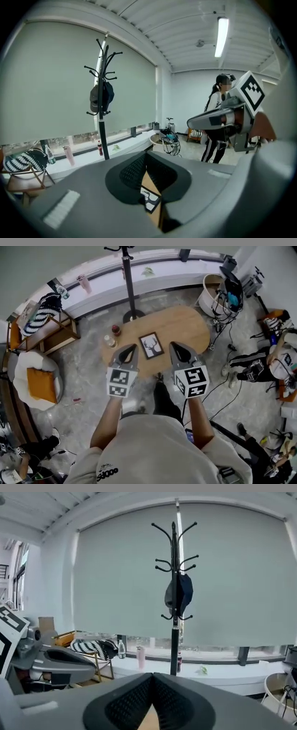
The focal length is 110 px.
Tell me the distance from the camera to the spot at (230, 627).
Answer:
Approx. 1.00 meters
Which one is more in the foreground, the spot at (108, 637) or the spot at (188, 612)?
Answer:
The spot at (188, 612)
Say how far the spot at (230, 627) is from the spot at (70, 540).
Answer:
Approx. 2.71 meters
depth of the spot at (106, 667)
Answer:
Approx. 1.27 meters
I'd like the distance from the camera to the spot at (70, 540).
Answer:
Approx. 1.50 meters
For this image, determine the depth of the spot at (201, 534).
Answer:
Approx. 1.05 meters
